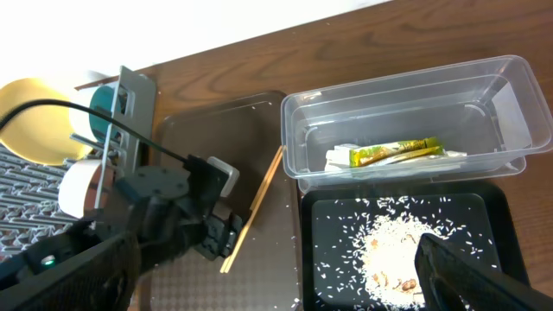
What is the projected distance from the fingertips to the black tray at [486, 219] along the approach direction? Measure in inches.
9.5 inches

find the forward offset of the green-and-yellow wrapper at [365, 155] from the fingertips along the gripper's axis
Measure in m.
0.318 metres

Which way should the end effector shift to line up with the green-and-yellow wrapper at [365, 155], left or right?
right

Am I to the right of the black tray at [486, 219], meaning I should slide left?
nope

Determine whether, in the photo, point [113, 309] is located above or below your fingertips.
below

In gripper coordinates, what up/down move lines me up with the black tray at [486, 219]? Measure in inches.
6.7 inches down

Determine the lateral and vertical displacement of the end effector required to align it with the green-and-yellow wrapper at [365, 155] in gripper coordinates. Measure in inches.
5.4 inches to the right, 4.3 inches down

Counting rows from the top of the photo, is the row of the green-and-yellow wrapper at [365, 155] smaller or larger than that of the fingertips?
smaller

